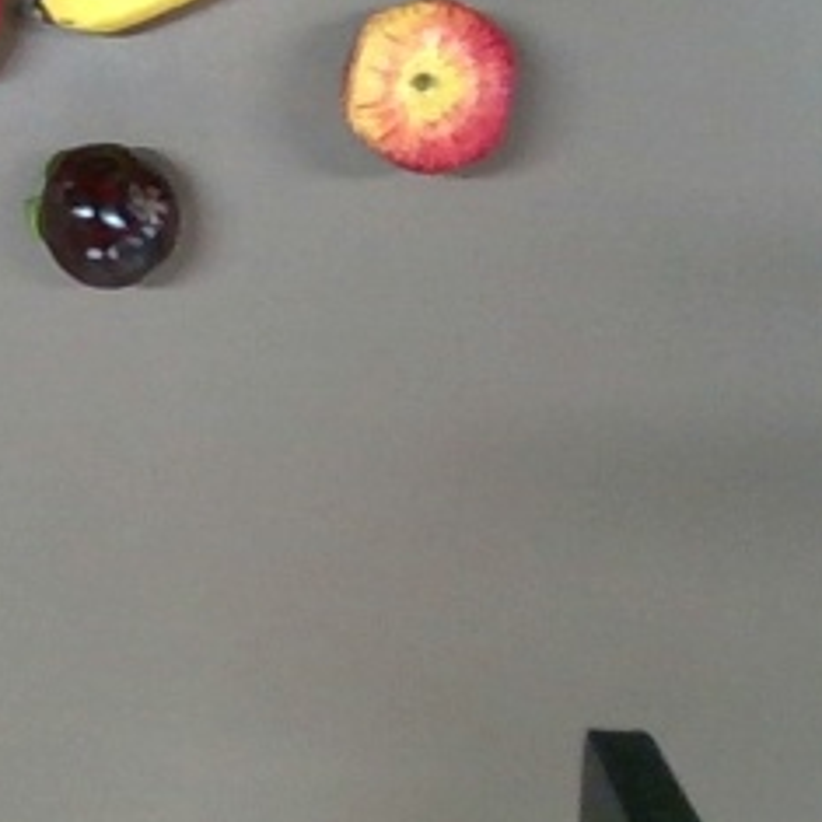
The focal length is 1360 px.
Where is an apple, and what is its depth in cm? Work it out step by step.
Position in the image: (431, 89)
Edge pixels: (414, 171), (448, 2)
Size in the image = sqrt((448 - 414)^2 + (171 - 2)^2) = 172 px
True size ≈ 6.6 cm
Depth = focal length * true size / size in the image = 1360 * 6.6 / 172 = 52.2 cm
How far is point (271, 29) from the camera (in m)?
0.59
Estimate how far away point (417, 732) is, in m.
0.63
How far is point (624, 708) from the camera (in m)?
0.62
